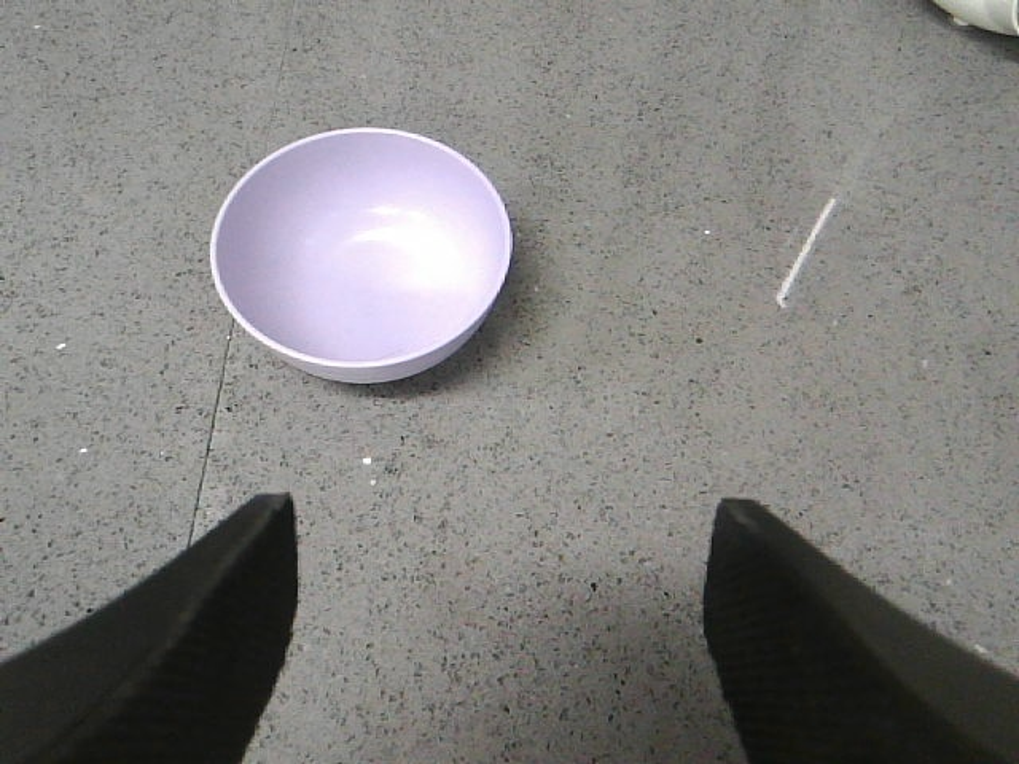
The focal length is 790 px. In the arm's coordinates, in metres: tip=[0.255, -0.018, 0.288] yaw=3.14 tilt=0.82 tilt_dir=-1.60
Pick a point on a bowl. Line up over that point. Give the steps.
Bowl: pixel (362, 242)
Spot straight below the gripper: (479, 669)
Error right in the picture ≈ -0.066 m
Error up in the picture ≈ 0.203 m
Picture right, in the arm's axes = (cos(yaw), sin(yaw)) = (cos(3.14), sin(3.14)) = (-1.000, 0.002)
Picture up, in the arm's axes = (-sin(yaw), cos(yaw)) = (-0.002, -1.000)
Move = error right × picture right + error up × picture up = -0.066 × (-1.000, 0.002) + 0.203 × (-0.002, -1.000) = (0.066, -0.203) m
New position = tip + move = (0.255, -0.018) + (0.066, -0.203) = (0.321, -0.221) m
Distance to move = √(0.066² + (-0.203)²) = 0.213 m
Lined up to begin with (within 0.02 m)? 0.213 ≥ 0.02, so no
